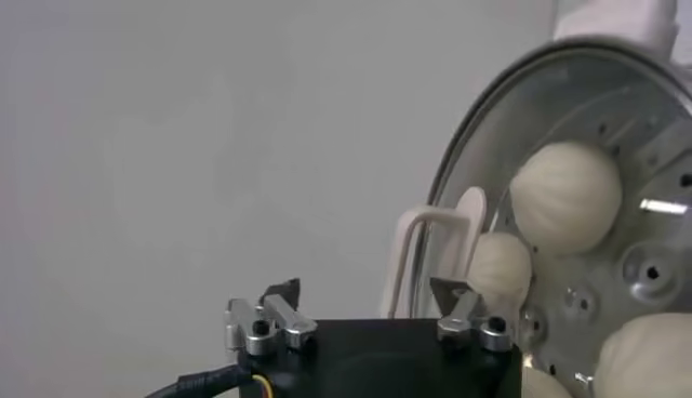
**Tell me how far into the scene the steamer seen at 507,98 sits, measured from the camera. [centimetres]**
27.1 centimetres

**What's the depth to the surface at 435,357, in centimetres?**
14.6 centimetres

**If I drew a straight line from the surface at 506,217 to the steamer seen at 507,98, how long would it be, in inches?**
4.6 inches

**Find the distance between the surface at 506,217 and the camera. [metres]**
0.336 metres

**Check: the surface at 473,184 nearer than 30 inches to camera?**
yes

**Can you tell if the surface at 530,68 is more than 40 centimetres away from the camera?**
no

